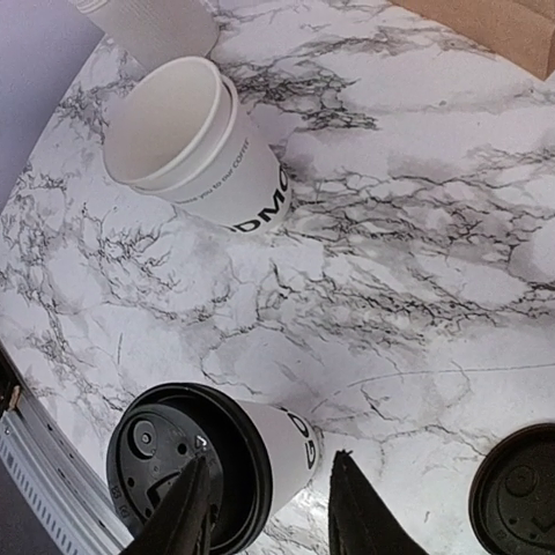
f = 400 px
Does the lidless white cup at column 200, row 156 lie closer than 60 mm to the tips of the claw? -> No.
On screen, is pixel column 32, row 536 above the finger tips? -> No.
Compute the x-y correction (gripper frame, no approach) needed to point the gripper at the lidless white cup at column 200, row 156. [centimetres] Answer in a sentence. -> The in-plane displacement from the gripper axis to the lidless white cup at column 200, row 156 amounts to 3.4 cm to the left and 5.5 cm up.
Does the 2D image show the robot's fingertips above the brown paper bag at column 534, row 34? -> No.
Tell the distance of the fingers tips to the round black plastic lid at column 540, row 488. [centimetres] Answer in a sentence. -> The gap from the gripper tips to the round black plastic lid at column 540, row 488 is around 17.9 cm.
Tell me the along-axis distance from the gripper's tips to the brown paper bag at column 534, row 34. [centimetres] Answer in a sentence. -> The approach depth from the fingertips to the brown paper bag at column 534, row 34 is about 19.3 cm.
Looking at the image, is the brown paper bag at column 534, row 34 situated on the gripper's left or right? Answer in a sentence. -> To grasp the brown paper bag at column 534, row 34, the jaws have to slide right.
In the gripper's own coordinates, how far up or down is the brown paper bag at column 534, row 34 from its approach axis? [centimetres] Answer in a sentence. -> The up/down offset of the brown paper bag at column 534, row 34 from the tool axis, in gripper coordinates, is 15.2 cm up.
